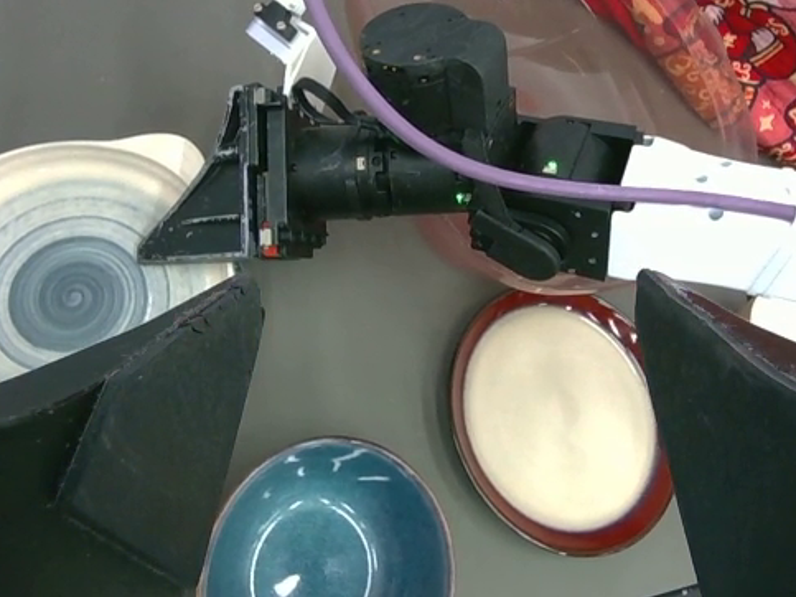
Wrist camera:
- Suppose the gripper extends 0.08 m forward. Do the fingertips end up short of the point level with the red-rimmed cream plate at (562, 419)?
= yes
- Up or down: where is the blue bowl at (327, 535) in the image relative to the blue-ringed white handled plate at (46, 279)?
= down
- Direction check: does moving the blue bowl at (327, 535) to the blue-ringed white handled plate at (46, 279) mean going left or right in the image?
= left
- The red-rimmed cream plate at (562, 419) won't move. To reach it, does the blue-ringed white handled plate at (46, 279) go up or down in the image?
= down
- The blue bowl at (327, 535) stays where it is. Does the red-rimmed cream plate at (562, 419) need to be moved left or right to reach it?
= left
